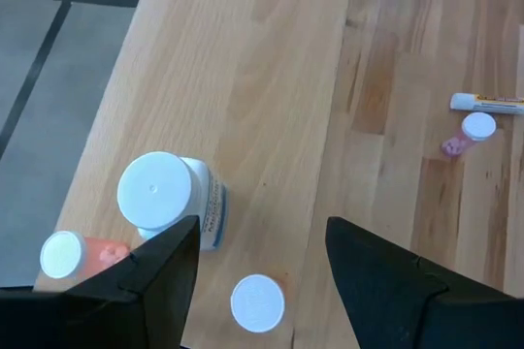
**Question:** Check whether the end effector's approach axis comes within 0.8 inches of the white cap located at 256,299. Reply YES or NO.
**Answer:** NO

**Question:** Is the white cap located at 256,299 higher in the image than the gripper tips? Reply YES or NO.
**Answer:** NO

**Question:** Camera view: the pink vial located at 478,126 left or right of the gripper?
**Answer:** Right

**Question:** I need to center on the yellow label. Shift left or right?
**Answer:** Right

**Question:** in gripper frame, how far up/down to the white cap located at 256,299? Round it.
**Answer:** 2 inches down

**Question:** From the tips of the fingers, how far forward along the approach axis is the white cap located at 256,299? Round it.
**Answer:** ~1 inch

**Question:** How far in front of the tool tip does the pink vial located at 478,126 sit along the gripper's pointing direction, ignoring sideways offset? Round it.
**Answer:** ~8 inches

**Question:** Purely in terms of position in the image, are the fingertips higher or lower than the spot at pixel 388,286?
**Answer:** Higher

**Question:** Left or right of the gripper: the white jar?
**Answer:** Left

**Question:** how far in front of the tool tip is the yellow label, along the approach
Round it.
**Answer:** ~10 inches

